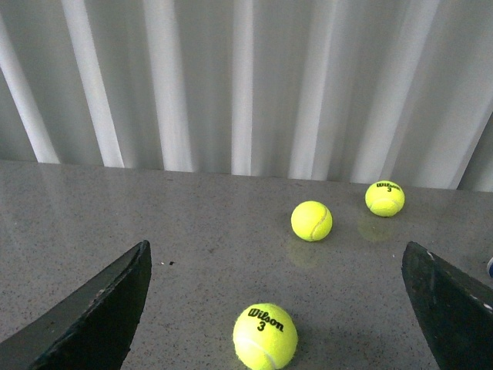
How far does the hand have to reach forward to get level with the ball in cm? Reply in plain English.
The ball: 11.2 cm.

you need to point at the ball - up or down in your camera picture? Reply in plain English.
Nudge it down.

